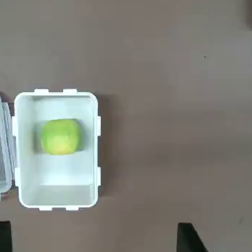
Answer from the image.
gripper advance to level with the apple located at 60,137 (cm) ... 36.7
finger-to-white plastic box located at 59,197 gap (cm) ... 43.9
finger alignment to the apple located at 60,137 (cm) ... 9.1 to the left, 0.2 up
